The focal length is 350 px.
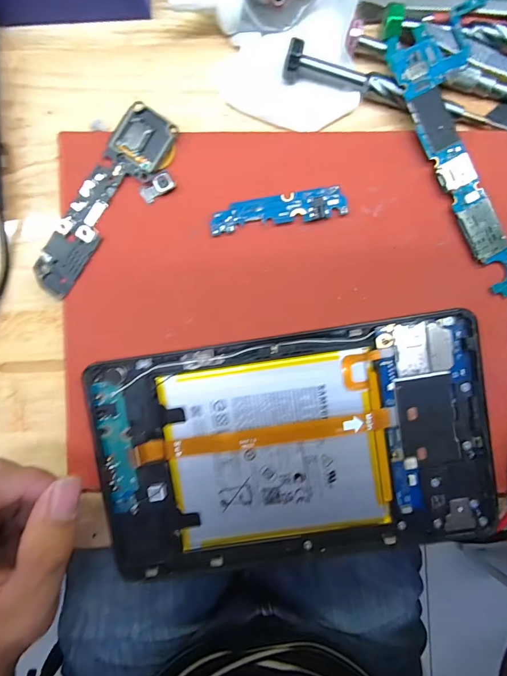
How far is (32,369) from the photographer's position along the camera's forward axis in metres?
0.203

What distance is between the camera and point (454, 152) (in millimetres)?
183

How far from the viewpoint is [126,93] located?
19.4 centimetres

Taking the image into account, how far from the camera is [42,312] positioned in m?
0.201

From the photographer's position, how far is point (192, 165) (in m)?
0.186

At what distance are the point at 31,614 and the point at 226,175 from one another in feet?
0.726

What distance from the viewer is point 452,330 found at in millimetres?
188

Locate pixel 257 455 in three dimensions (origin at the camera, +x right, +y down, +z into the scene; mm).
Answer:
(2, 64, 193)

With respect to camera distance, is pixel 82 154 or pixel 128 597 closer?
pixel 82 154

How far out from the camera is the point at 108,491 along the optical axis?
0.193 meters

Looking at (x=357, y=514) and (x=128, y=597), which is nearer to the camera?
(x=357, y=514)

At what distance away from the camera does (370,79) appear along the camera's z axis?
18.4 centimetres

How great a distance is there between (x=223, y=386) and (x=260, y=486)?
59 mm

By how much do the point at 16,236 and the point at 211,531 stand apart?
0.197 metres

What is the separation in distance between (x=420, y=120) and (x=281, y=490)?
0.205 m

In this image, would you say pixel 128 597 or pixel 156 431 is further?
pixel 128 597

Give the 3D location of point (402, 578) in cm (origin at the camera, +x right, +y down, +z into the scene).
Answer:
(14.4, 23.3, 34.0)

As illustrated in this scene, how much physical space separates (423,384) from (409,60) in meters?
0.165

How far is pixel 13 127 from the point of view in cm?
19.6

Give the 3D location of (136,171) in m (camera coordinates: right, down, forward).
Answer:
(-0.061, -0.087, 0.186)

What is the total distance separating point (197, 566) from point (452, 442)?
0.510 feet
